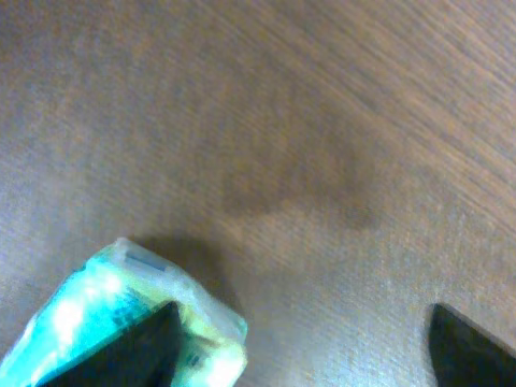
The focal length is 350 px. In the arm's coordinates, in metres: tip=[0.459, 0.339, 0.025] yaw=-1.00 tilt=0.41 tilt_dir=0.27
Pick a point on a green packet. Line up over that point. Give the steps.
Green packet: pixel (81, 301)
Spot straight below the gripper: (292, 286)
Gap right in the picture ≈ -0.056 m
Gap up in the picture ≈ 0.007 m (as if seen from straight overhead; perspective puts the point's pixel below the landing spot)
Picture right, in the arm's axes = (cos(yaw), sin(yaw)) = (cos(-1.00), sin(-1.00)) = (0.540, -0.841)
Picture up, in the arm's axes = (-sin(yaw), cos(yaw)) = (0.841, 0.540)
Move = gap right × picture right + gap up × picture up = -0.056 × (0.540, -0.841) + 0.007 × (0.841, 0.540) = (-0.024, 0.051) m
Target = tip + move = (0.459, 0.339) + (-0.024, 0.051) = (0.435, 0.390) m
Length of the move = √((-0.024)² + 0.051²) = 0.056 m
Lined up already (within 0.02 m)? 0.056 ≥ 0.02, so no
